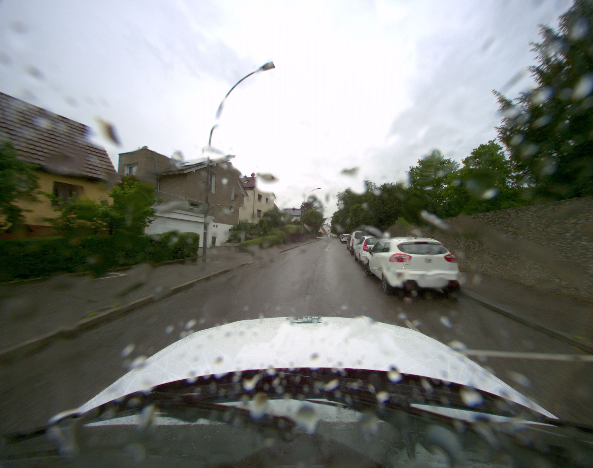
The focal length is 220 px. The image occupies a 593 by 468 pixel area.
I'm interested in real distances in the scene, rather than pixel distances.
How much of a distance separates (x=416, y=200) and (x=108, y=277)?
36.7 m

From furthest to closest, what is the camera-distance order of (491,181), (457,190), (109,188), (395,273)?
1. (457,190)
2. (491,181)
3. (109,188)
4. (395,273)

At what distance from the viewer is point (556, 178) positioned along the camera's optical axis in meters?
6.49

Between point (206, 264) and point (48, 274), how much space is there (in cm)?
490

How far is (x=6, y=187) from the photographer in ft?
17.1

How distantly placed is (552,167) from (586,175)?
1.04m

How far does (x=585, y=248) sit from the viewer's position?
4715mm

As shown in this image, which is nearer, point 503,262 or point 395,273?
point 395,273

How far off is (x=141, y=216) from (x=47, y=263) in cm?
304

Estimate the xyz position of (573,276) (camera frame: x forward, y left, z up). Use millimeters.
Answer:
(4897, -6028, -962)

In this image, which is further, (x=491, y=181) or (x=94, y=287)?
(x=491, y=181)

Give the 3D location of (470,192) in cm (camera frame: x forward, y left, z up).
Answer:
(2428, -1856, 437)

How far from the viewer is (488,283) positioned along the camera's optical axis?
6453 millimetres

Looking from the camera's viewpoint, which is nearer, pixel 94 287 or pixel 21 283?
pixel 94 287

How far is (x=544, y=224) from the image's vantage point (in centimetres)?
572

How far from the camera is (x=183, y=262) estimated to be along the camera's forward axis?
38.4 feet

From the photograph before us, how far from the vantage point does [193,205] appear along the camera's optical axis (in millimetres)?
22660

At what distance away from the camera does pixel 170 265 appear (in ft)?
32.4

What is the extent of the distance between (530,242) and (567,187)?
1989mm

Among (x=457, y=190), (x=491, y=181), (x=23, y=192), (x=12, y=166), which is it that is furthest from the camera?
(x=457, y=190)

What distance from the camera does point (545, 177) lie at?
22.1ft

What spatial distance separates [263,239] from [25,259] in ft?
53.9

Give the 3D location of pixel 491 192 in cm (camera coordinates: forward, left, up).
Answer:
(1909, -1645, 345)
